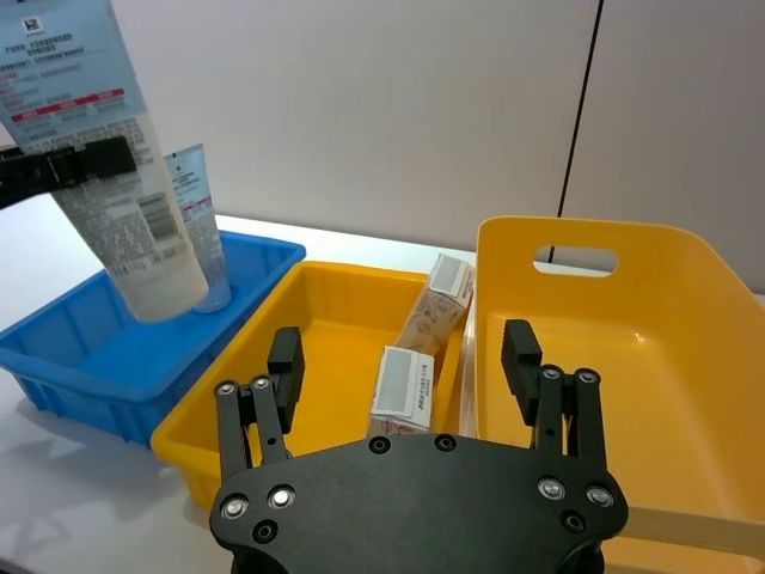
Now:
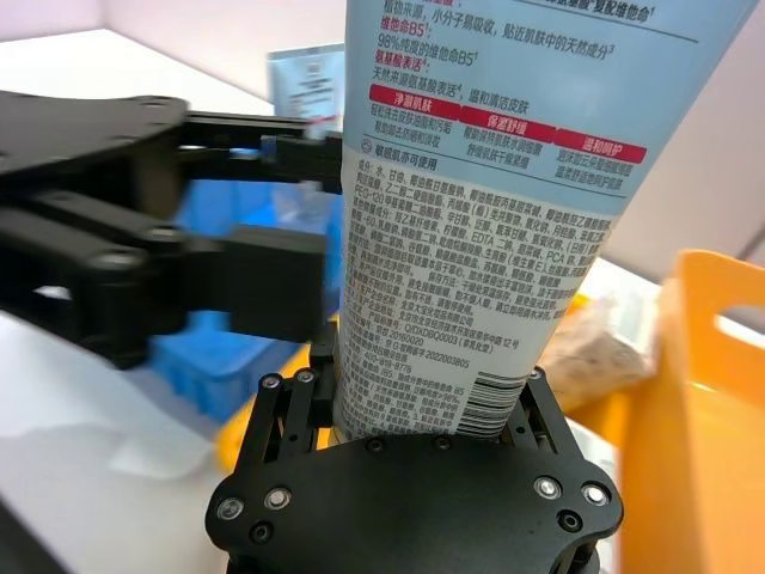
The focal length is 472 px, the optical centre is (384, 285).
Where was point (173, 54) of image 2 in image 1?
hidden
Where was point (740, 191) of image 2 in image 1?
[528, 172]
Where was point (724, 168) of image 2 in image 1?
[511, 158]
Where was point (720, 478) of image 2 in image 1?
hidden
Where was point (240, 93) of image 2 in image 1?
hidden
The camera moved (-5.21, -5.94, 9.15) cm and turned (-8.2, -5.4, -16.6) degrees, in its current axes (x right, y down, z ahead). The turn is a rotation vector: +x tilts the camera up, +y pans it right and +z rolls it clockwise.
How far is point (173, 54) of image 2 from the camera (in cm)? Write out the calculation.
Match in image 1: hidden, so can't triangulate
Depth by eye ≈ 68.6 cm
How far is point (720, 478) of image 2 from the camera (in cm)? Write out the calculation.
Match in image 1: hidden, so can't triangulate
Depth by eye ≈ 30.9 cm
